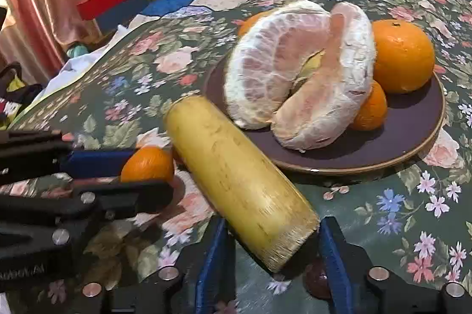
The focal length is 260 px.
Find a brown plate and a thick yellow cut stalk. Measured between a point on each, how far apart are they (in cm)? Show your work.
Brown plate: at (409, 130), depth ≈ 16.1 cm
Thick yellow cut stalk: at (268, 213), depth ≈ 10.3 cm
Gap in the image plane ≈ 10.4 cm
Depth gap = 16.1 − 10.3 = 5.8 cm
Distance = √(gap in the image plane² + depth gap²) = √(10.4² + 5.8²) = 11.9 cm
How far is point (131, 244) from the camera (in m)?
0.129
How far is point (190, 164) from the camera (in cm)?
13.2
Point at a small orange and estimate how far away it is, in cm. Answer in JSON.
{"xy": [371, 115], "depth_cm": 15.7}
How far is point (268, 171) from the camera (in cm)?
11.7
